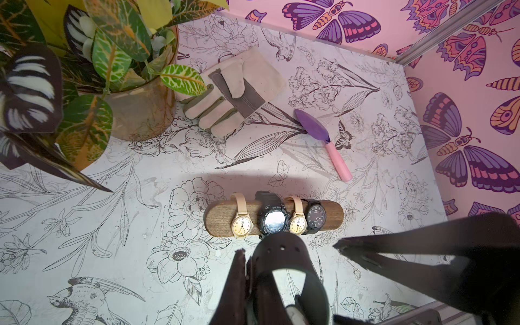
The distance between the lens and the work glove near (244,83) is 43.6 centimeters.
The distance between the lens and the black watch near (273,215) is 28.2 centimeters.
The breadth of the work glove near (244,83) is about 13.4 centimeters.
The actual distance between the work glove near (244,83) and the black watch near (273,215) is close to 30.0 centimeters.
